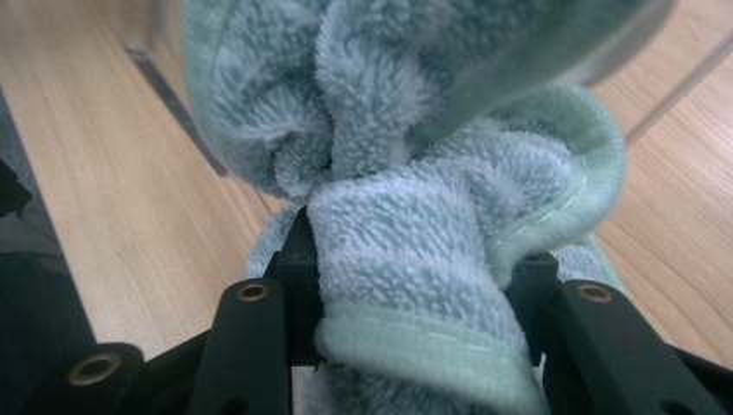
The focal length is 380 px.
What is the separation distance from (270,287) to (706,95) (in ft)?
0.92

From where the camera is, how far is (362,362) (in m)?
0.06

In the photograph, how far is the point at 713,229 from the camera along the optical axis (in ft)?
0.61

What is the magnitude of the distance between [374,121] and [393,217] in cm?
1.8

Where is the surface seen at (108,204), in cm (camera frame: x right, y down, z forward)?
(-13.8, -0.1, 19.9)

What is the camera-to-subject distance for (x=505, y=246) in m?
0.08

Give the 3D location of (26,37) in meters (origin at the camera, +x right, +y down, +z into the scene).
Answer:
(-0.234, -0.117, 0.258)

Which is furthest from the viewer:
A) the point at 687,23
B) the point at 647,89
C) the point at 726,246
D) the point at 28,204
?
the point at 28,204

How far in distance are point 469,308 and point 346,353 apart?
2.3cm

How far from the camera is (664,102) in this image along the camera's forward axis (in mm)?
221

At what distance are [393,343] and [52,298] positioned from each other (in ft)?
0.94

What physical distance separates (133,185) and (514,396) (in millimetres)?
212

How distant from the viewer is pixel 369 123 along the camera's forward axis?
71mm

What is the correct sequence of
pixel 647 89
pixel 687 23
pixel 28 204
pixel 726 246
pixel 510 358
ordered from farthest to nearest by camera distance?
pixel 28 204 → pixel 687 23 → pixel 647 89 → pixel 726 246 → pixel 510 358

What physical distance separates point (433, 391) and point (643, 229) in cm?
17.8

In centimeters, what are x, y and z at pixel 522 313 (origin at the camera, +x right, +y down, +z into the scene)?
(3.2, 2.2, 7.7)

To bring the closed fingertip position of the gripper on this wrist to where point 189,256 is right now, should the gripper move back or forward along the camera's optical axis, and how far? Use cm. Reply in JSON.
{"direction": "forward", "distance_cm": 7.2}

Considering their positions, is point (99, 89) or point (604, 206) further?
point (99, 89)

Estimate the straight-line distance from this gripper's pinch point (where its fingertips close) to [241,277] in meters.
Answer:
0.10

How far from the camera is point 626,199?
0.19 metres

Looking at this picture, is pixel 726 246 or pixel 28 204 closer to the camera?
pixel 726 246

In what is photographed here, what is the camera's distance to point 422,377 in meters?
0.06

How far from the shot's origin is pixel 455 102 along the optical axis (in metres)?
0.07

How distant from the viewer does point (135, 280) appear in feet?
0.59

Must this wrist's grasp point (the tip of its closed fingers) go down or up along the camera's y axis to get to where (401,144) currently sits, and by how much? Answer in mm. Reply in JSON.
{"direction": "up", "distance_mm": 19}

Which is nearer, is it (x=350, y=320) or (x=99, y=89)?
(x=350, y=320)

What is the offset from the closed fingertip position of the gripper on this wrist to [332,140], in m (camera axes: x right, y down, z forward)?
(-0.016, -0.021, -0.032)
